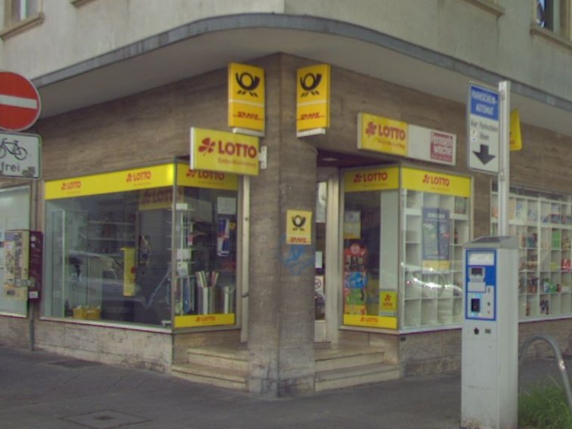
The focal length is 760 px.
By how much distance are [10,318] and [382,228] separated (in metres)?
6.59

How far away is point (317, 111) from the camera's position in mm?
8047

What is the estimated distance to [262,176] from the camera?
1018 centimetres

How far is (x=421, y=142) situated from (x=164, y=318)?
4.05m

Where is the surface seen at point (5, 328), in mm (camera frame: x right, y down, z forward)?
(-4484, 1793, 12854)

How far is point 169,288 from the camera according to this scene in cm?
970

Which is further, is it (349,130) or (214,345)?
(214,345)

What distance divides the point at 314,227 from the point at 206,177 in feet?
6.80

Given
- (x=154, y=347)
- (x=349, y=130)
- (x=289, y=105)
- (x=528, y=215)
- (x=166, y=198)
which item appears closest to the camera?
(x=289, y=105)

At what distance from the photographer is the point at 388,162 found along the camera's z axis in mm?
9557

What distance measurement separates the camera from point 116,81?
9921 mm

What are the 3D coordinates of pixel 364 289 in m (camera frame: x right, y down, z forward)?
(1.02, 0.94, 9.73)

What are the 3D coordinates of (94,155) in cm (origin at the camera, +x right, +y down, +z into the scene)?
(-261, -80, 1098)

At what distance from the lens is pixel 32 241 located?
11.9m

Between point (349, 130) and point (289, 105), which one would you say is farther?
point (349, 130)

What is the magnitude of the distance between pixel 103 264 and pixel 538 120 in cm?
725

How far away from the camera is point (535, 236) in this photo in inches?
459

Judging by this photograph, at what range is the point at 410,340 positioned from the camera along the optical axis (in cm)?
943

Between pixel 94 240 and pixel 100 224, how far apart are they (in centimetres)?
27

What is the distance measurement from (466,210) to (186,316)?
4027mm

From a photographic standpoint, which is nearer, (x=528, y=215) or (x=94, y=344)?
(x=94, y=344)

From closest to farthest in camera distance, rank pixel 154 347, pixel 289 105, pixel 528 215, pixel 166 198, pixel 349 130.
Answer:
pixel 289 105
pixel 349 130
pixel 154 347
pixel 166 198
pixel 528 215

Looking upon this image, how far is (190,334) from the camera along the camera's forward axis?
9.58 m
